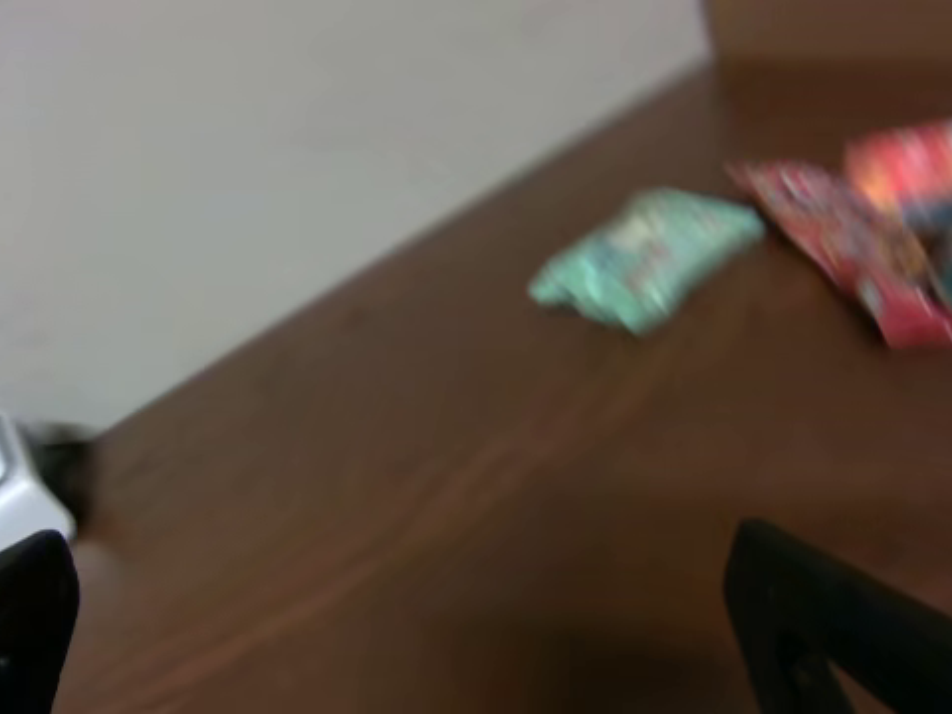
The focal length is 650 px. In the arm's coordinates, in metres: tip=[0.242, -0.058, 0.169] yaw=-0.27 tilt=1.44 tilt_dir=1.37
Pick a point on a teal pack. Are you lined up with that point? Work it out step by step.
Teal pack: at (625, 274)
Going straight down, the gripper lands: below the picture
Offset right in the picture ≈ 0.086 m
Offset up in the picture ≈ 0.298 m
Picture right, in the arm's axes = (cos(yaw), sin(yaw)) = (cos(-0.27), sin(-0.27)) = (0.964, -0.267)
Picture up, in the arm's axes = (-sin(yaw), cos(yaw)) = (0.267, 0.964)
Move = offset right · picture right + offset up · picture up = 0.086 · (0.964, -0.267) + 0.298 · (0.267, 0.964) = (0.162, 0.264) m
Target = tip + move = (0.242, -0.058) + (0.162, 0.264) = (0.404, 0.206) m
Distance to move = √(0.162² + 0.264²) = 0.310 m
Lined up (within 0.02 m)? 0.310 ≥ 0.02, so no
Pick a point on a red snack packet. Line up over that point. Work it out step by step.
Red snack packet: at (863, 248)
Going straight down, the gripper lands: below the picture
Offset right in the picture ≈ 0.196 m
Offset up in the picture ≈ 0.252 m
Picture right, in the arm's axes = (cos(yaw), sin(yaw)) = (cos(-0.27), sin(-0.27)) = (0.964, -0.267)
Picture up, in the arm's axes = (-sin(yaw), cos(yaw)) = (0.267, 0.964)
Move = offset right · picture right + offset up · picture up = 0.196 · (0.964, -0.267) + 0.252 · (0.267, 0.964) = (0.256, 0.191) m
Target = tip + move = (0.242, -0.058) + (0.256, 0.191) = (0.498, 0.133) m
Distance to move = √(0.256² + 0.191²) = 0.319 m
Lined up to begin with (within 0.02 m)? 0.319 ≥ 0.02, so no
